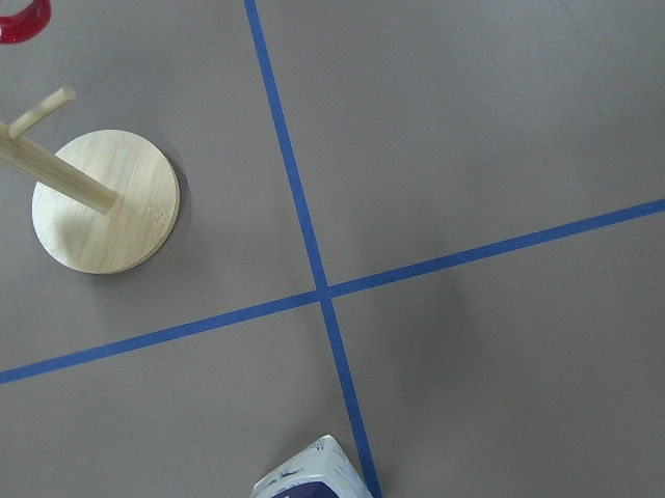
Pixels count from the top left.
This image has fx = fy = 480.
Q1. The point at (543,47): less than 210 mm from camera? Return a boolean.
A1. false

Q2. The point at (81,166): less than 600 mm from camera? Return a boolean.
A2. true

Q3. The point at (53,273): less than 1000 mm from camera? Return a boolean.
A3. true

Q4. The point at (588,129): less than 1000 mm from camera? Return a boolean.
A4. true

